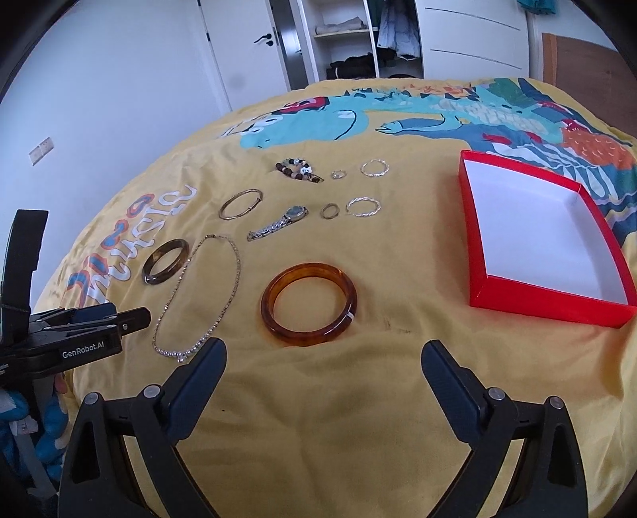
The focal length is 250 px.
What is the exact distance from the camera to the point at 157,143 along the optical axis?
4.392 ft

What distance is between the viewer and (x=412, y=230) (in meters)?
0.228

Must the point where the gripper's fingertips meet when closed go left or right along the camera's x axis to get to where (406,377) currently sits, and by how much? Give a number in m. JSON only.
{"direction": "right", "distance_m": 0.052}

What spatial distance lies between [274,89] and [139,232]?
5.933ft

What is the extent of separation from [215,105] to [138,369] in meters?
2.541

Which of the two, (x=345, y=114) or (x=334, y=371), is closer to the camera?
(x=334, y=371)

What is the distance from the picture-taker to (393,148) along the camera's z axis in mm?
347

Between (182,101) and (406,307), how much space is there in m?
2.307

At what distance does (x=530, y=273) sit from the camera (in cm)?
16.8

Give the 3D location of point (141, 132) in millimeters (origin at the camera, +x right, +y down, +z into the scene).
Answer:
(-1299, -989, 1171)

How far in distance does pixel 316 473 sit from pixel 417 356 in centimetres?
10.0

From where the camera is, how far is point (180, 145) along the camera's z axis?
760 mm

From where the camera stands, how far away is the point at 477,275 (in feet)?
0.517

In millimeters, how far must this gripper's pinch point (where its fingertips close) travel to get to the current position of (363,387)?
46

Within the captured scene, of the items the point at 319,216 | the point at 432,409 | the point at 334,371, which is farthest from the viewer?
the point at 319,216

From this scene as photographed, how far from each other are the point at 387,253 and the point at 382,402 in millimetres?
128

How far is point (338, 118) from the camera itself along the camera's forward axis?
50.6cm

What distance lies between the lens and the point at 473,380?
6.9 cm

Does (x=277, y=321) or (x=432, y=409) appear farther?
(x=277, y=321)

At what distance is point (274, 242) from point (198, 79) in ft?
7.872

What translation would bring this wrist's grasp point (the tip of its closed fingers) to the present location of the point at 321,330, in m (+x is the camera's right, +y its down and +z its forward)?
(-0.003, 0.005, 0.042)

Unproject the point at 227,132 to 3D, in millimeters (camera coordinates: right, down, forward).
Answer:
(-307, -440, 644)

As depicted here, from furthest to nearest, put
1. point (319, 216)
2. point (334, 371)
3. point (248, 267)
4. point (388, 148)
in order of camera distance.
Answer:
point (388, 148) → point (319, 216) → point (248, 267) → point (334, 371)

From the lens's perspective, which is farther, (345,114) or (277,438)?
(345,114)

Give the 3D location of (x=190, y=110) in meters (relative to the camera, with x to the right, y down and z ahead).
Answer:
(-1.159, -1.403, 1.561)

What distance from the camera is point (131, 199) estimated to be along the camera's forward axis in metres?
0.480

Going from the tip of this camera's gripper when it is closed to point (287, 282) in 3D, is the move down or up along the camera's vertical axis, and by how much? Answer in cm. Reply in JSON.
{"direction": "up", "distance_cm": 2.8}
